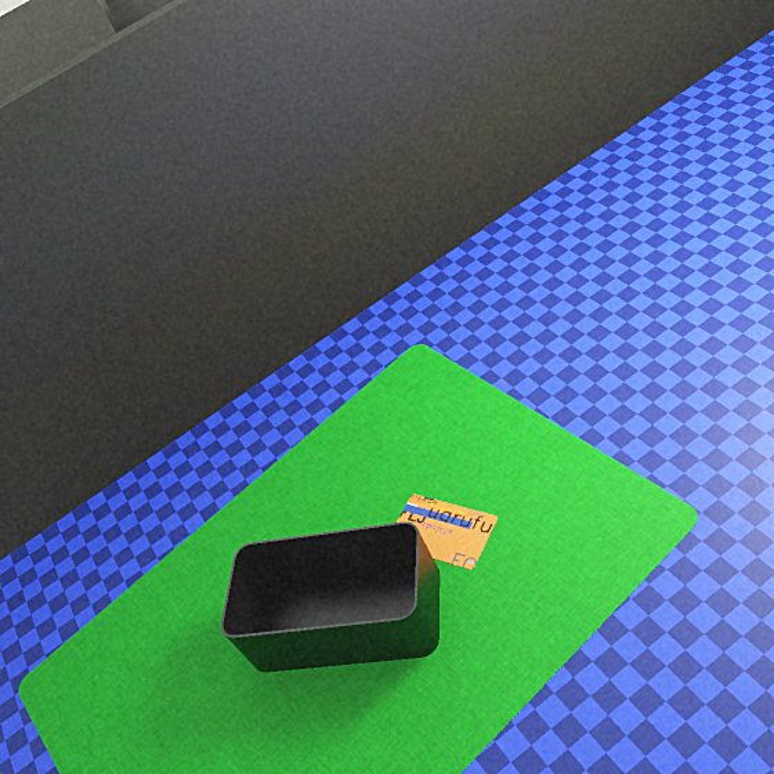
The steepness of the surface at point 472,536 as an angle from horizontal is 0 degrees.
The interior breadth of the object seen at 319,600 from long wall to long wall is 8.2 cm.
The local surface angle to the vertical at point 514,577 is 90 degrees.
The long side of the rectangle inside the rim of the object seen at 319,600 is 15.6 cm.
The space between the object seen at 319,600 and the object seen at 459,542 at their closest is 0.4 cm.
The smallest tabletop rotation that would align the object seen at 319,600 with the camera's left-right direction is 3 degrees.
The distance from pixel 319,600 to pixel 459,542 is 12.8 cm.
